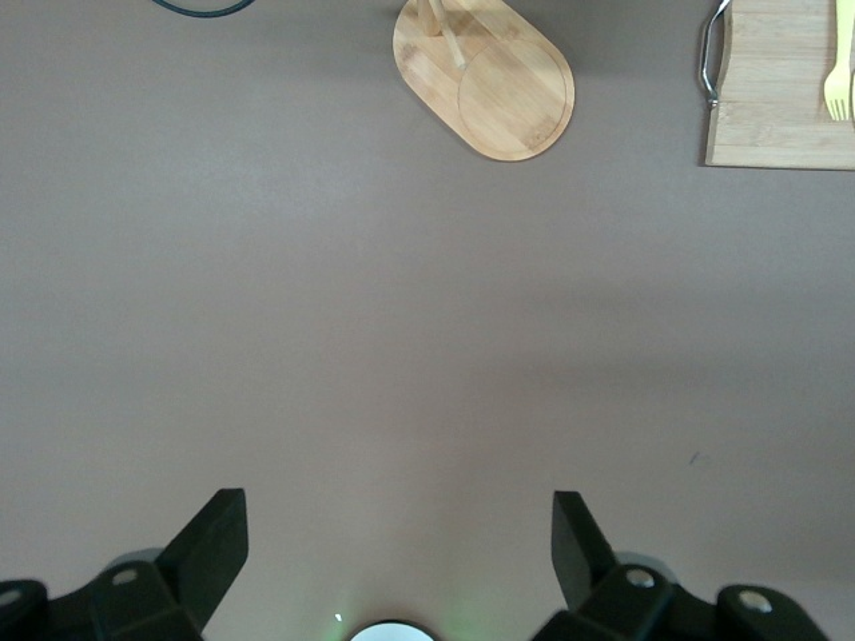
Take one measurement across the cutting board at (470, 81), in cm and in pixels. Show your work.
Physical span ≈ 13.6 cm
Endpoints: (437, 115), (528, 24)
Span in the image = √((528 − 437)² + (115 − 24)²) = 129 px
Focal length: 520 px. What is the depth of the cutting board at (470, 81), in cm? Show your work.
Depth = focal length × physical span / span in the image = 520 × 13.6 / 129 = 54.8 cm
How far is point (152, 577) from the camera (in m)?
0.11
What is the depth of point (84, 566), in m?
0.70
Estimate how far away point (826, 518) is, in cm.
66.7
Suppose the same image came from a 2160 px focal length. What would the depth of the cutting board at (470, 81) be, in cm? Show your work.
Depth = focal length × physical span / span in the image = 2160 × 13.6 / 129 = 227.7 cm
